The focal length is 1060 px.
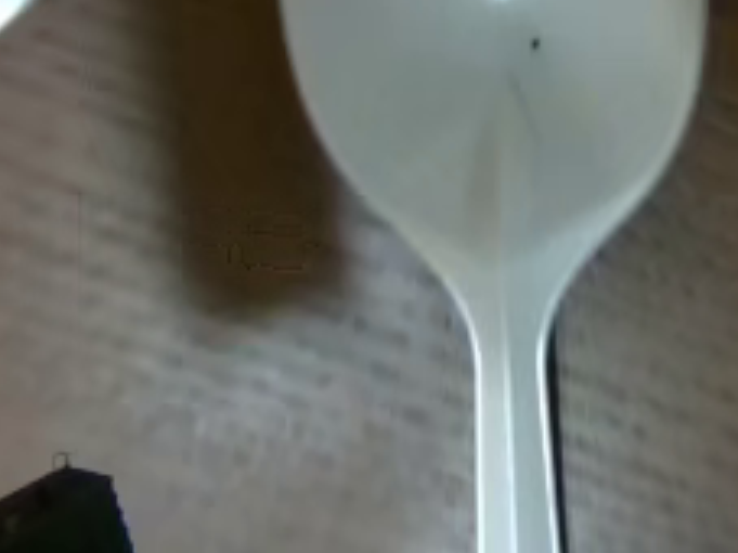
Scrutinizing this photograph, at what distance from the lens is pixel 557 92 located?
4.24 inches

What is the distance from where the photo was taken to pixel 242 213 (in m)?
0.121

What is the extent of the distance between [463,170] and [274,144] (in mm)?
20

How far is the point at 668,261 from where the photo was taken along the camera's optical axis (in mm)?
115

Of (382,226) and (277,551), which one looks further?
(277,551)

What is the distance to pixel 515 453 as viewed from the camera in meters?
0.129

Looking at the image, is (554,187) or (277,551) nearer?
(554,187)

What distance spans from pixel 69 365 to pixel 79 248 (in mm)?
16

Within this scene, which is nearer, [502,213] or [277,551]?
[502,213]

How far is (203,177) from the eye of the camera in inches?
4.72

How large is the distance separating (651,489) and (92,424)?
67 millimetres

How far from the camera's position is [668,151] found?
4.26 inches

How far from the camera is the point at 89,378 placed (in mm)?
135

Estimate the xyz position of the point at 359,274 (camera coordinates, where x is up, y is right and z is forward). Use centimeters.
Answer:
(0.0, -0.1, 12.2)

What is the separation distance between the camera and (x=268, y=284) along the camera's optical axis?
125 millimetres

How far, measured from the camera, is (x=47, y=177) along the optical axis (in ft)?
0.404

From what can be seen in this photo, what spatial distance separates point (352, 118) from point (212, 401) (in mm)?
40

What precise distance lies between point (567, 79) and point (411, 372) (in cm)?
4.0

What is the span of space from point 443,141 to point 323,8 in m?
0.018

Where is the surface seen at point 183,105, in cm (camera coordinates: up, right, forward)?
(1.8, -1.9, 11.6)

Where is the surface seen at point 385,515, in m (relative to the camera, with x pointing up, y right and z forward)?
(-0.029, 0.003, 0.137)
